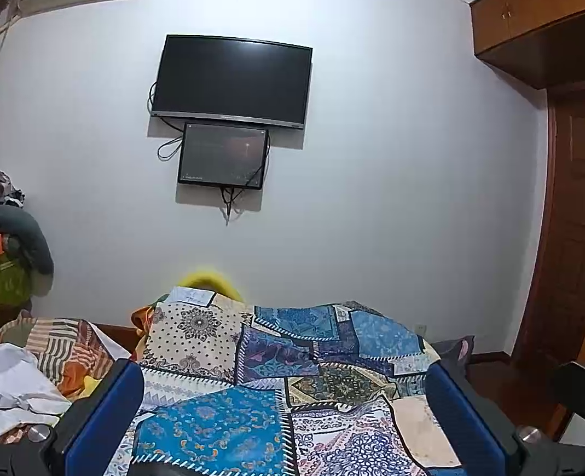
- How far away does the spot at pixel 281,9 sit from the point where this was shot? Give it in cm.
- roughly 150.9 centimetres
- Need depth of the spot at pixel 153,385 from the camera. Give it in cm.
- roughly 61.8 centimetres
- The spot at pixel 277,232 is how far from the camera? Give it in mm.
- roughly 1664 millimetres
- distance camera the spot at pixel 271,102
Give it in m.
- roughly 1.508 metres
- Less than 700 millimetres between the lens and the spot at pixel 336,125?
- nope
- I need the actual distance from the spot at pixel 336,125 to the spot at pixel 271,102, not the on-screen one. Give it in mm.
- roughly 356 millimetres
